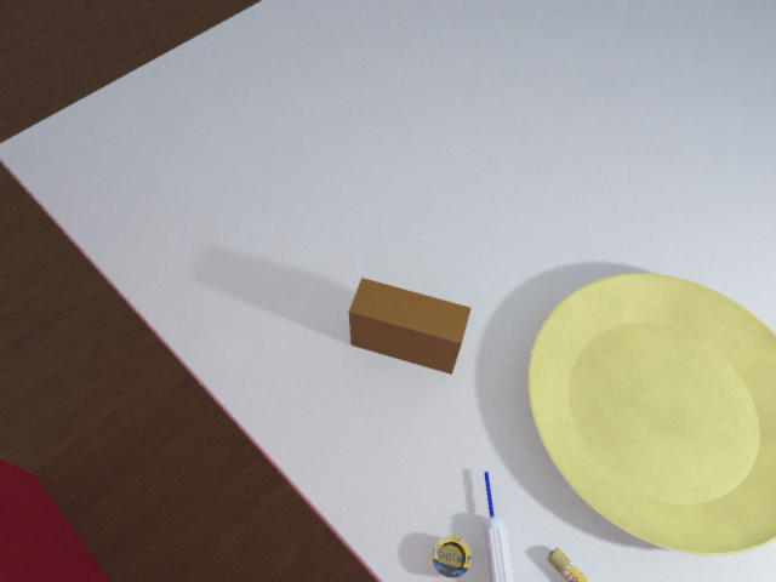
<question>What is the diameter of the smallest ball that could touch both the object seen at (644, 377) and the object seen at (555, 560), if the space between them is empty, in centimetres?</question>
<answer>4.6 cm</answer>
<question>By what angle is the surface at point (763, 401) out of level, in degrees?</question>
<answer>25°</answer>
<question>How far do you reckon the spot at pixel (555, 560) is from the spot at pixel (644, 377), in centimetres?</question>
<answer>20.9 cm</answer>
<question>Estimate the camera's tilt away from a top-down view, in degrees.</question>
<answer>30°</answer>
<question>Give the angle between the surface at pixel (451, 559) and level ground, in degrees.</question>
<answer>0°</answer>
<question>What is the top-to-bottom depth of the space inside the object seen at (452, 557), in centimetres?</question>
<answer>1.3 cm</answer>
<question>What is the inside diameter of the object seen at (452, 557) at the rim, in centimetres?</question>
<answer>2.4 cm</answer>
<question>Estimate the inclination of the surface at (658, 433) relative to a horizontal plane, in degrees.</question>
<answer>0°</answer>
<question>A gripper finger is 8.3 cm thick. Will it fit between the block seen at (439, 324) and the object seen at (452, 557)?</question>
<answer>yes</answer>
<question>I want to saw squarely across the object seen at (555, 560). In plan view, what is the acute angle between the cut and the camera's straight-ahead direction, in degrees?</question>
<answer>48°</answer>
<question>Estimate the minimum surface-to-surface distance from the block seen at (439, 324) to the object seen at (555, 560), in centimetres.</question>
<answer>18.3 cm</answer>
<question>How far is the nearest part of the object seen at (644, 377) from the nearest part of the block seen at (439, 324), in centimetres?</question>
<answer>6.9 cm</answer>
